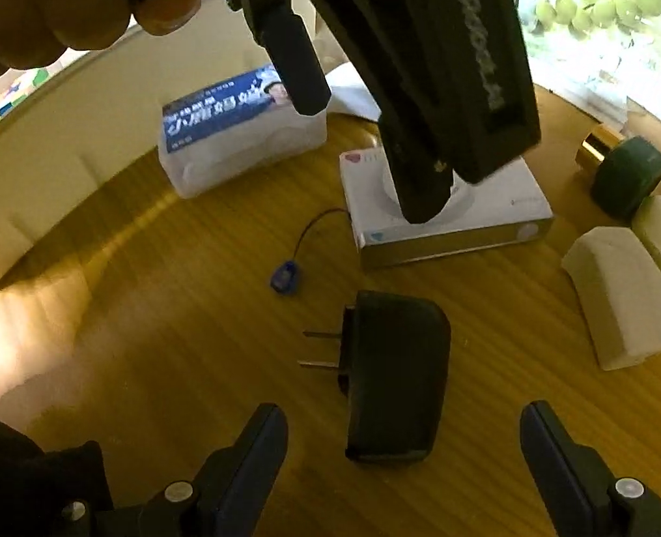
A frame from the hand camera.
Find the distance between point [403, 470] and the camera. A rough figure will do.
Approx. 0.13 metres.

What distance is point [605, 252] from the camera at? A rough figure will do.
Approx. 0.14 metres.

Is the black charger near [396, 375] nearer to the camera than point [526, 341], or the other way round?
The black charger near [396, 375].

State how much farther from the camera point [564, 333] is than point [448, 515]. A rough figure will do.
Approx. 0.03 metres.

What distance separates the black charger near [396, 375] from point [564, 333]? A rough figure will do.
Approx. 0.08 metres.

Kindly provide the distance between point [448, 515] and point [526, 341]. A rough figure will do.
Approx. 0.08 metres.

What's the 3D distance point [403, 470] to point [605, 252]? A rough figure will do.
Approx. 0.12 metres.

